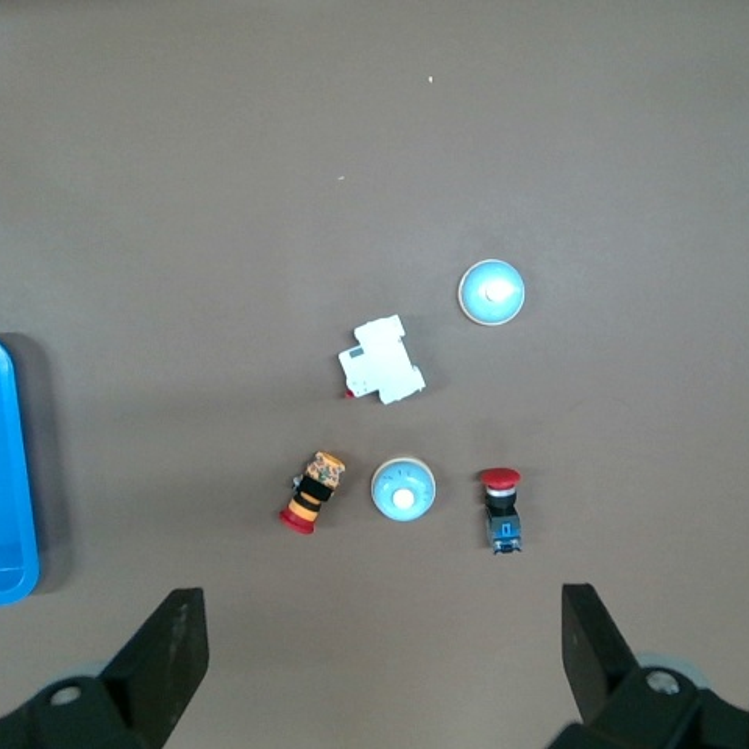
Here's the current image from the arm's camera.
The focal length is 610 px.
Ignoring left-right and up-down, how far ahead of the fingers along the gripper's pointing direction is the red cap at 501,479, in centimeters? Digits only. 41.7
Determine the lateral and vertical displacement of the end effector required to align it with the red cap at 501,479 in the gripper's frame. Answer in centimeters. right 9.1; down 9.0
